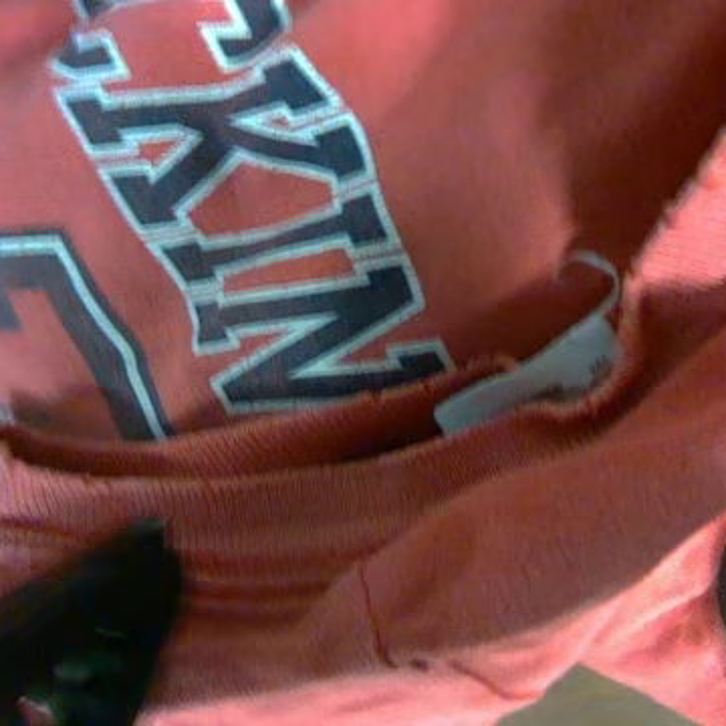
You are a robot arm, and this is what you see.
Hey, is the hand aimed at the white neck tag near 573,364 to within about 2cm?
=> No
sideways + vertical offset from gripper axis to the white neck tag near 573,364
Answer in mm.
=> Right by 19mm, up by 31mm
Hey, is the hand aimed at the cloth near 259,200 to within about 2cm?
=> No
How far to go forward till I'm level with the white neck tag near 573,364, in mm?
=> Approximately 16mm
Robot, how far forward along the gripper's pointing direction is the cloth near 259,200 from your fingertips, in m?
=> Approximately 0.038m
